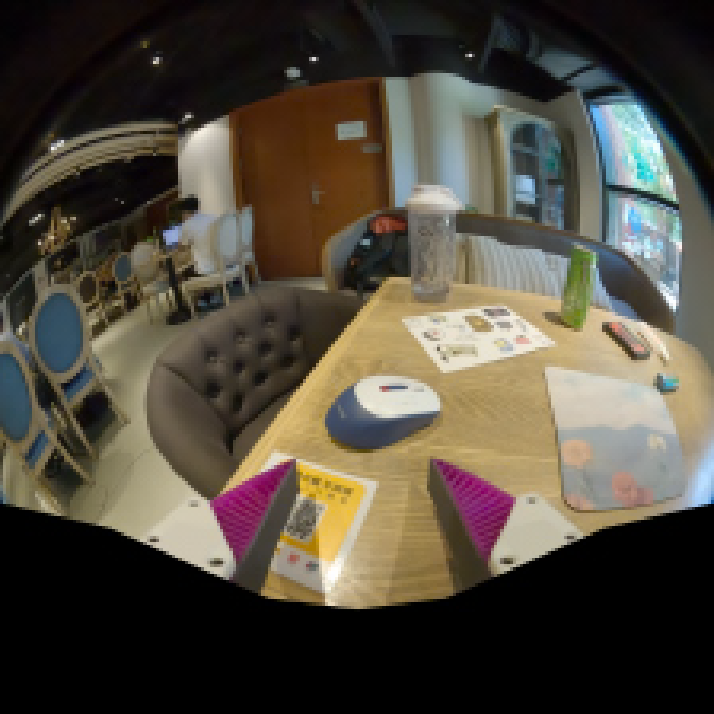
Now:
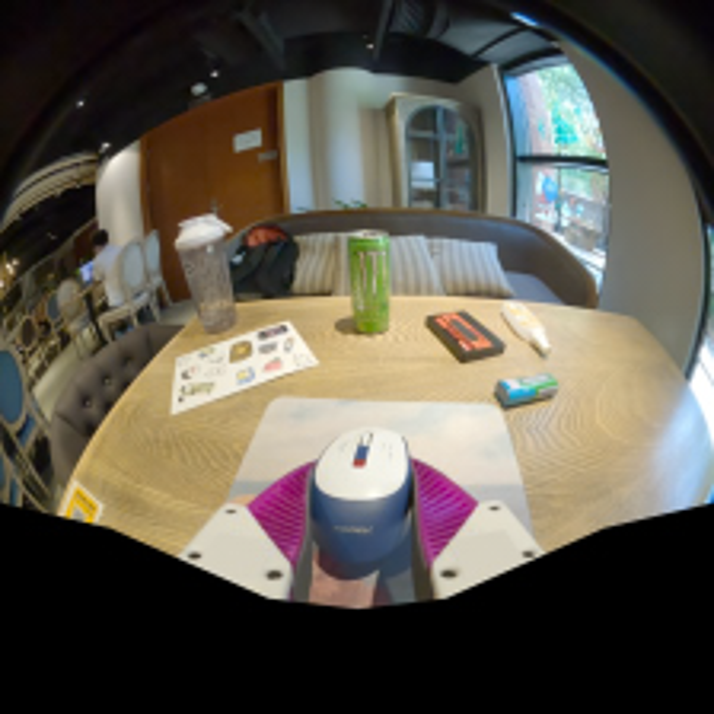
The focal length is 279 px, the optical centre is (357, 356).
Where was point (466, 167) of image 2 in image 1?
[559, 186]
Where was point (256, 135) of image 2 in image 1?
[360, 126]
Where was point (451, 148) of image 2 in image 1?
[545, 166]
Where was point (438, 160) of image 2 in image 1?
[538, 177]
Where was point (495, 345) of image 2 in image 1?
[646, 351]
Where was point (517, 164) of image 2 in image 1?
[607, 191]
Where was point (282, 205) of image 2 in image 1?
[387, 198]
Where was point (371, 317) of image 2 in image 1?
[580, 315]
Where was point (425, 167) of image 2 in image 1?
[527, 182]
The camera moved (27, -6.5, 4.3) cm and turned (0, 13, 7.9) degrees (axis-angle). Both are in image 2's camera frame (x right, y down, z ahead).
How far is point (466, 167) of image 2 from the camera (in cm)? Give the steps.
Match in image 1: (559, 186)
Lens distortion: too large to triangulate
Depth by eye: about 206.5 cm
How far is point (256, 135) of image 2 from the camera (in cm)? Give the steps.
Match in image 1: (360, 126)
Lens distortion: too large to triangulate
Depth by eye: about 210.6 cm
